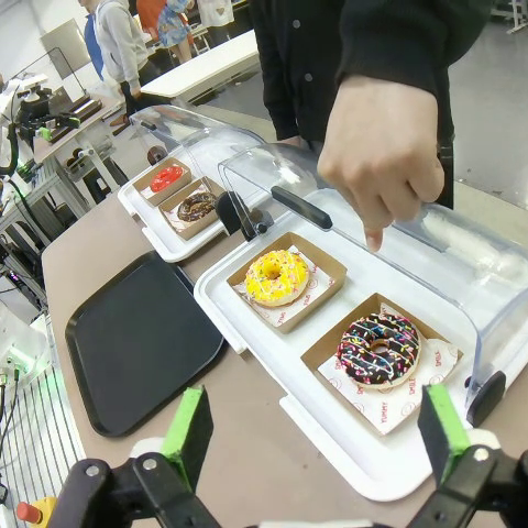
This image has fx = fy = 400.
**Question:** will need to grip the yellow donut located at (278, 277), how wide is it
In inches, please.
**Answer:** about 3.5 inches

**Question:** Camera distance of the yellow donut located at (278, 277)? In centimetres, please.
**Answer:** about 57.0 centimetres

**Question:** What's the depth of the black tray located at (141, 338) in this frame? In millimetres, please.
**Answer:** about 664 millimetres

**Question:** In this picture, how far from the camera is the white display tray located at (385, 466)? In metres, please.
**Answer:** about 0.364 metres

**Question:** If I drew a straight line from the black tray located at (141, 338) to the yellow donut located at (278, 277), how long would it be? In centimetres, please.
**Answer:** about 28.4 centimetres

